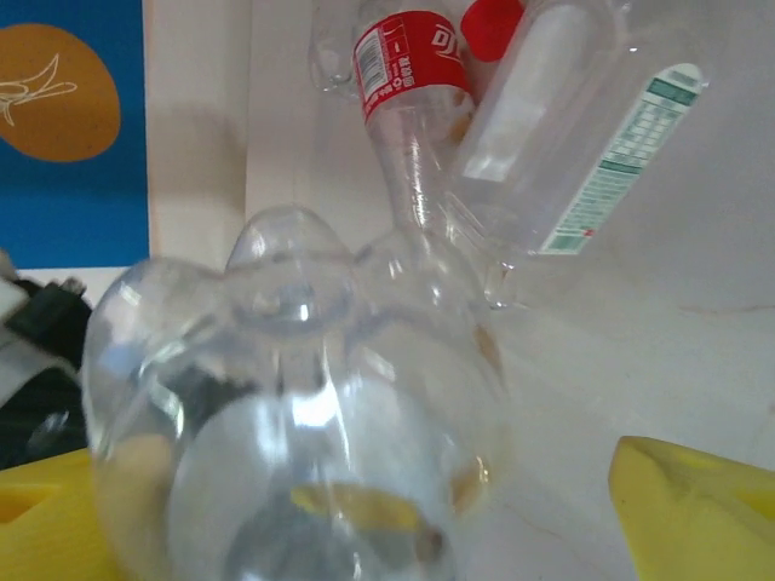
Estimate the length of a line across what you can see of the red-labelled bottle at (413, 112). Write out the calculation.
Real span ≈ 5.9 cm
Endpoints: (366, 122), (473, 101)
Apparent span = √((473 - 366)² + (122 - 101)²) = 109 px
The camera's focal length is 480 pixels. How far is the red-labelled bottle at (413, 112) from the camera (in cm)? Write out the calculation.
Distance = focal length × real span / apparent span = 480 × 5.9 / 109 = 26.0 cm
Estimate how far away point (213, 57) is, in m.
0.671
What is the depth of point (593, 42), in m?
0.148
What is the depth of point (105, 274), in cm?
67.7
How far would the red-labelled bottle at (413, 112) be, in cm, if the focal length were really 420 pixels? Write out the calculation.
Distance = focal length × real span / apparent span = 420 × 5.9 / 109 = 22.7 cm
